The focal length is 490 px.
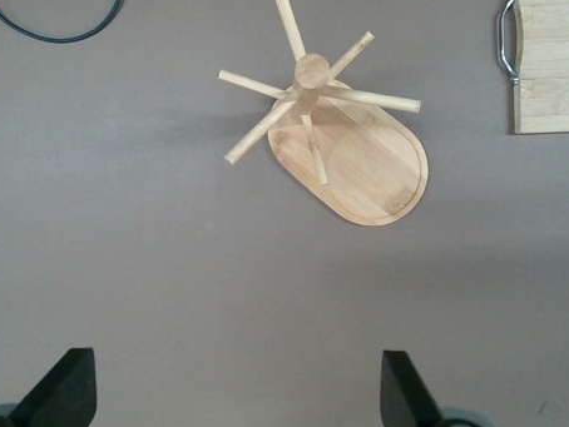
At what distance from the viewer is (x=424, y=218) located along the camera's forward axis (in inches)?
24.90

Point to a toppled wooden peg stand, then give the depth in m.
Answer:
[365, 153], 0.614 m

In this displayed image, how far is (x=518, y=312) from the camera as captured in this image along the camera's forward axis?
64.4cm

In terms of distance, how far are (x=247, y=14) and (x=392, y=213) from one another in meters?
0.31

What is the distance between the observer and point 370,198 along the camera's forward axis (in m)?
0.62

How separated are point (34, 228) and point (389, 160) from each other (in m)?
0.47

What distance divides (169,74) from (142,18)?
80 millimetres

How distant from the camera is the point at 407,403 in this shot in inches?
4.84

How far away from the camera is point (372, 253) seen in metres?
0.64

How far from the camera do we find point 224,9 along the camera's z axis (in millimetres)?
608

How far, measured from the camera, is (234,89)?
2.026 ft

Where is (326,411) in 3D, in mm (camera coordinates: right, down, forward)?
(56, 263, 657)

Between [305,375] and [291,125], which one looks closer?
[291,125]

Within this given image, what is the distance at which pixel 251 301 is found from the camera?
643mm

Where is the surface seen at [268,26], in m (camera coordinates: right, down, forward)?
(-0.020, -0.238, 0.610)

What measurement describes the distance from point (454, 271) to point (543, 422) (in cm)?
23.6

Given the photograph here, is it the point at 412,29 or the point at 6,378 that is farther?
the point at 6,378
